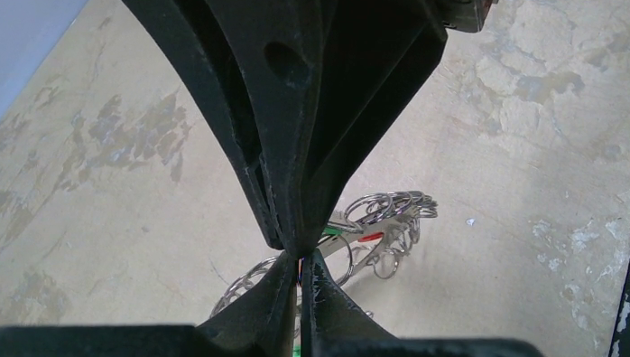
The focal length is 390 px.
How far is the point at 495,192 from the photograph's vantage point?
10.99 inches

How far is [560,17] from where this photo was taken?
0.32 meters

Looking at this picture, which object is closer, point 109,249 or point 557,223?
point 557,223

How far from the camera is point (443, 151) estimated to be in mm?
306

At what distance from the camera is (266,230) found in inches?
4.61

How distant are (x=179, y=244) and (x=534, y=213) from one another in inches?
11.39

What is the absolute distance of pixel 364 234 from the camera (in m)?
0.18

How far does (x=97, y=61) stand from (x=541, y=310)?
559mm

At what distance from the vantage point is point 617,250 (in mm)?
240

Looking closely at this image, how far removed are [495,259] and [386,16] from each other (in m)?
0.22

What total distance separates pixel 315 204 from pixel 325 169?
0.035ft

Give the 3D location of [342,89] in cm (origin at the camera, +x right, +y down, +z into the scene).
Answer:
(0.7, -2.2, 9.6)

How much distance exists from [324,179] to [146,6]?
0.202 ft

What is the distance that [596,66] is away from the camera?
29.6 cm

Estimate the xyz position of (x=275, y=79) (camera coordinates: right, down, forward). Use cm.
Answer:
(-0.7, -1.7, 6.8)

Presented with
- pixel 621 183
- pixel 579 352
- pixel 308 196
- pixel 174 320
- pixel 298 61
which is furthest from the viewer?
pixel 174 320

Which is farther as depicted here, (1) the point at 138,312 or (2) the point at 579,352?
(1) the point at 138,312

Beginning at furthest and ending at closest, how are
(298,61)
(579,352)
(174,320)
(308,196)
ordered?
1. (174,320)
2. (579,352)
3. (308,196)
4. (298,61)

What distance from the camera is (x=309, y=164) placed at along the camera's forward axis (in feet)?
0.33

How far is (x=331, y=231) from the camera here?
166 mm

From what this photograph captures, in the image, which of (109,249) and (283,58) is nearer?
(283,58)

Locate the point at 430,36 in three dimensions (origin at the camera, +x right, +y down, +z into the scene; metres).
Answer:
(0.031, -0.038, 0.105)

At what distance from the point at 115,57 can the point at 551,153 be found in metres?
0.50
